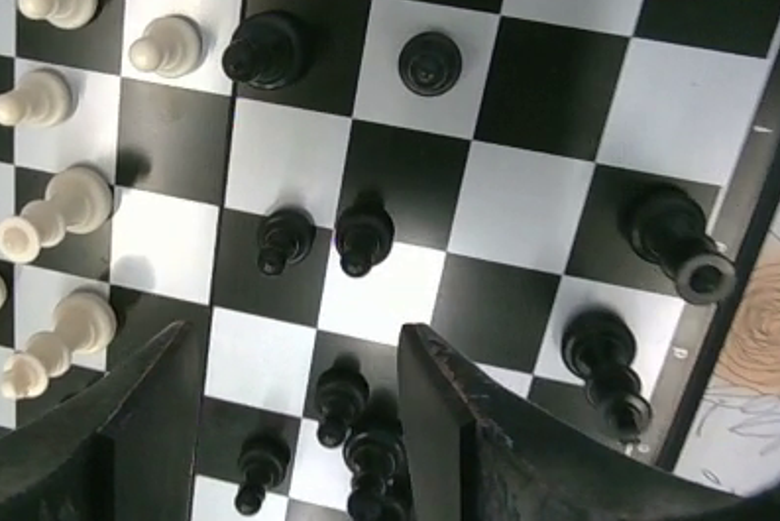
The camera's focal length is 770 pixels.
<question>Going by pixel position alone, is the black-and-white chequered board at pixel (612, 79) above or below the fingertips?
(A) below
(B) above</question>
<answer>B</answer>
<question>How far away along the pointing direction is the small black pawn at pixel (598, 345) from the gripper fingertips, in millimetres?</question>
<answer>28 millimetres</answer>
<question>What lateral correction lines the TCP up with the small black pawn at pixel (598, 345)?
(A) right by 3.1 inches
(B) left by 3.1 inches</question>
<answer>A</answer>
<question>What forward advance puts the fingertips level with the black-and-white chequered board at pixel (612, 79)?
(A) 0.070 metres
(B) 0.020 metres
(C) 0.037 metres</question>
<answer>A</answer>
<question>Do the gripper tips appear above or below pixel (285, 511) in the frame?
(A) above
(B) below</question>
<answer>A</answer>
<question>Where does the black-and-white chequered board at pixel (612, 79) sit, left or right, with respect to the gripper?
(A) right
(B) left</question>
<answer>A</answer>
